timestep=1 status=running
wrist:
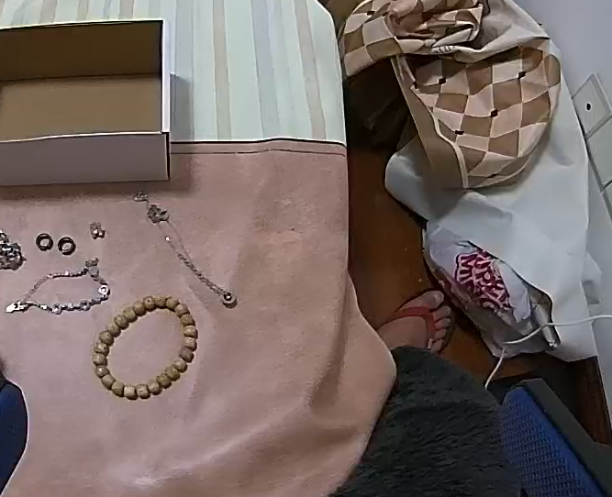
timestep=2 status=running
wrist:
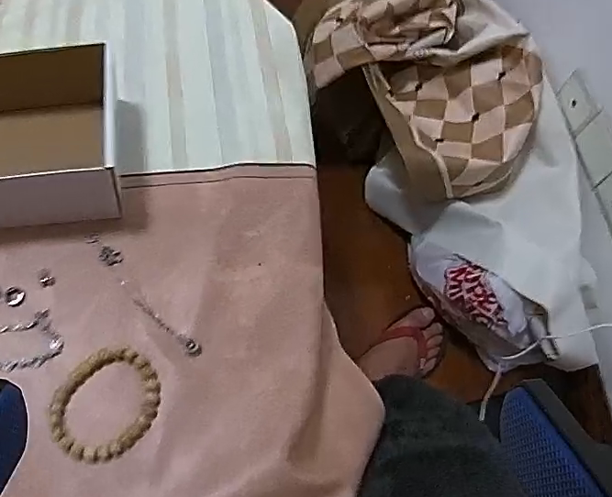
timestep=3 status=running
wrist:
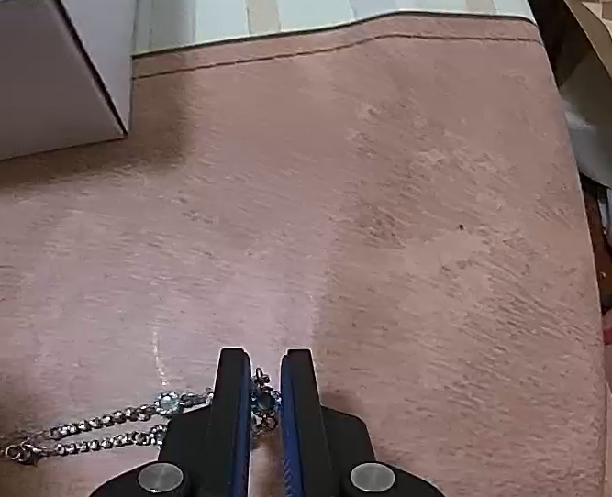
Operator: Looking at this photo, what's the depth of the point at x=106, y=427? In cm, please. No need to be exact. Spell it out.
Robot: Fourteen centimetres.
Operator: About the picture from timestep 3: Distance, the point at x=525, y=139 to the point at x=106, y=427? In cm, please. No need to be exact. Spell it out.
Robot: Sixteen centimetres.
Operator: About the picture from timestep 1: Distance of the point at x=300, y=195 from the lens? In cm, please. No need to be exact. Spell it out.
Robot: Forty-eight centimetres.
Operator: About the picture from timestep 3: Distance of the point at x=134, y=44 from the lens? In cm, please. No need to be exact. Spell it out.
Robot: Twenty centimetres.
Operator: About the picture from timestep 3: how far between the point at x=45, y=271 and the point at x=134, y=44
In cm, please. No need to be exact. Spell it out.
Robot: Nine centimetres.
